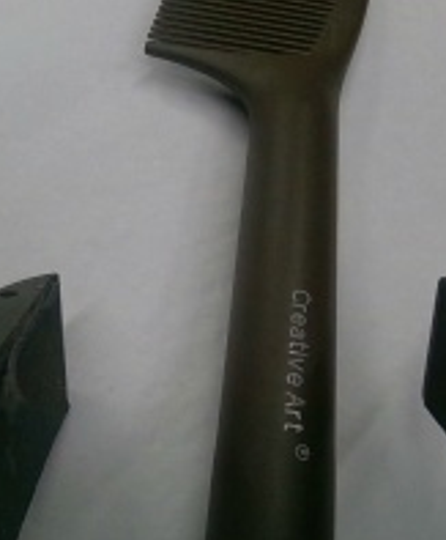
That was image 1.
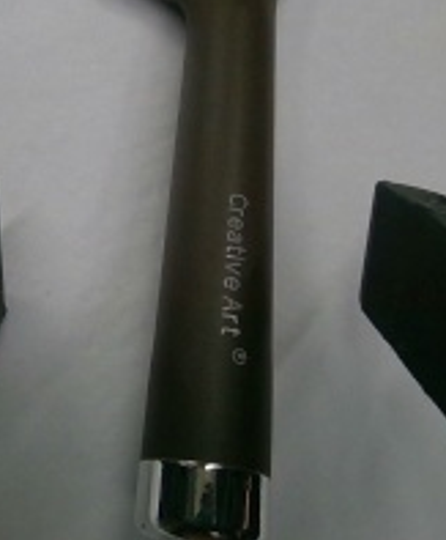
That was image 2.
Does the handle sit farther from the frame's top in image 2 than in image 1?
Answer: no
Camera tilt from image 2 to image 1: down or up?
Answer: up
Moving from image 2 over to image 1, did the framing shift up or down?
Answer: up
